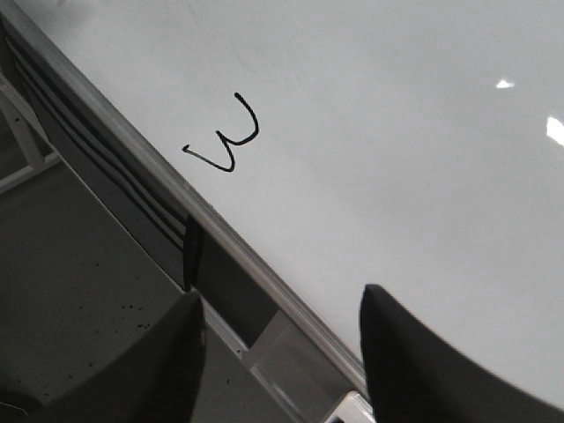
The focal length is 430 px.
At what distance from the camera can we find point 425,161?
0.908 ft

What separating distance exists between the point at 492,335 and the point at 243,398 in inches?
37.33

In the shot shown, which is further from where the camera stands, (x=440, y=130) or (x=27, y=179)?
(x=27, y=179)

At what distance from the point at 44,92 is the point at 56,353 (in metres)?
0.71

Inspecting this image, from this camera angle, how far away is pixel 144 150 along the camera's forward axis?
0.39 metres

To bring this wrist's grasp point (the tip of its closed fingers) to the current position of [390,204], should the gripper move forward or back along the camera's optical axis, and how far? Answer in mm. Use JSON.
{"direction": "forward", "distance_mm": 177}

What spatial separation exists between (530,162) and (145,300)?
1.08m

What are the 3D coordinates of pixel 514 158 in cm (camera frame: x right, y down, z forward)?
(13.3, -2.6, 25.3)

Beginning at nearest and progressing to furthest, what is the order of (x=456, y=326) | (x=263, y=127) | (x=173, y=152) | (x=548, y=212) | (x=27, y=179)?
1. (x=548, y=212)
2. (x=456, y=326)
3. (x=263, y=127)
4. (x=173, y=152)
5. (x=27, y=179)

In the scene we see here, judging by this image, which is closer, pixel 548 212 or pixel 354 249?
pixel 548 212

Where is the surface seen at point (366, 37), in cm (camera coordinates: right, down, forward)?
(5.1, -10.5, 27.7)

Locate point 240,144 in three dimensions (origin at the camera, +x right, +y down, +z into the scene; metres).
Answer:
(-0.036, -0.046, 0.343)

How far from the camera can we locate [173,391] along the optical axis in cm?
8.3

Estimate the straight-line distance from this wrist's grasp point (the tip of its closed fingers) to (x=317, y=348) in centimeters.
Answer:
24.2

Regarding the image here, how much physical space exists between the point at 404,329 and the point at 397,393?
0.041 ft

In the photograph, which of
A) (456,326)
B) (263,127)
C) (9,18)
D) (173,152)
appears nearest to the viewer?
(456,326)

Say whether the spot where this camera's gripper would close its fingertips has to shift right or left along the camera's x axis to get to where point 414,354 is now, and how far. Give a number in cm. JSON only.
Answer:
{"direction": "right", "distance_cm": 2.3}

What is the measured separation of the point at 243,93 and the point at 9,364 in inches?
40.51

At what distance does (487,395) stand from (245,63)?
296 millimetres

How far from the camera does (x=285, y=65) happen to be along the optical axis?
0.31m

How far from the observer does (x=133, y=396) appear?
0.07m

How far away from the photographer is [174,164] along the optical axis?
1.247 feet

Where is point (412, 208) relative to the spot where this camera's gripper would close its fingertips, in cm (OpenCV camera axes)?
(8.4, -2.8, 17.0)

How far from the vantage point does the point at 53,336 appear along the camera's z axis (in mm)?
1069

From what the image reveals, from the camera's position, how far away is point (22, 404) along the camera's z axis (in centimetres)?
93.8

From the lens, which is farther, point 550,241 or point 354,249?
point 354,249

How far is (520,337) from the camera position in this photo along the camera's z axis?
10.75 inches
